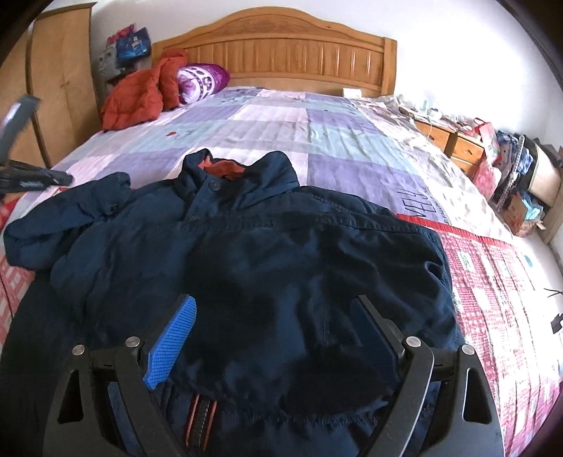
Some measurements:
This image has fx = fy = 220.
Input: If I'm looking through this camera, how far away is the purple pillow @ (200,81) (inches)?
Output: about 41.7 in
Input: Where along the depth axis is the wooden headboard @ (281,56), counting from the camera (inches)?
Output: about 48.3 in
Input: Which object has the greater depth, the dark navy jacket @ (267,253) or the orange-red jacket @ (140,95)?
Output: the orange-red jacket
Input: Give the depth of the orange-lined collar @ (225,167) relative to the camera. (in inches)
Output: about 15.7 in
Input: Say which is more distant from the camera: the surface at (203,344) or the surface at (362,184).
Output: the surface at (362,184)
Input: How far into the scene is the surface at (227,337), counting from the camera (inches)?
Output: about 6.0 in
